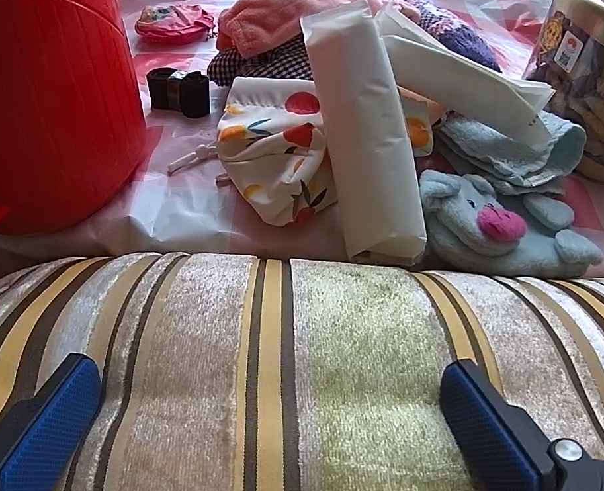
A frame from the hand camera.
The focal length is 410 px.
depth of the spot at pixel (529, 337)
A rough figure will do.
about 0.13 metres

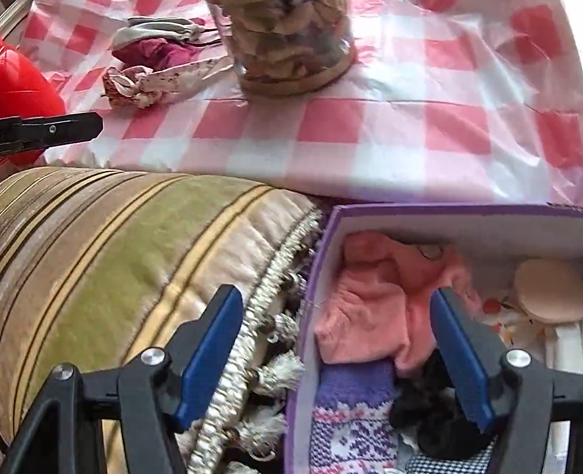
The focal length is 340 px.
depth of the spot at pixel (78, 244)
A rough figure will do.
about 0.19 metres

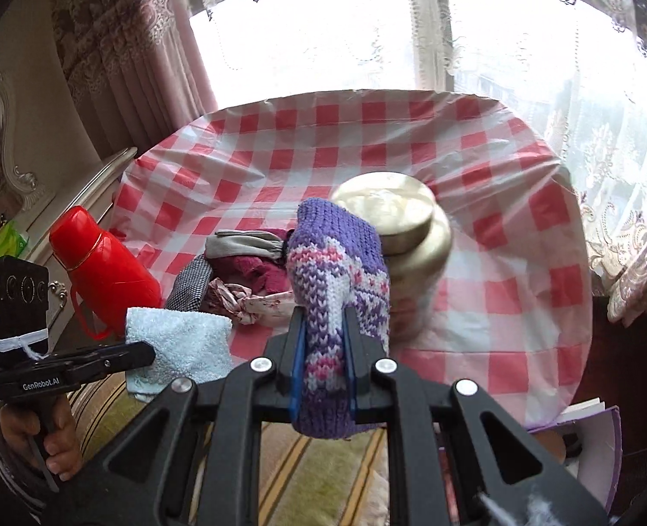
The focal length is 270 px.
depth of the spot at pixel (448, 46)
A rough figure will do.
about 0.43 metres

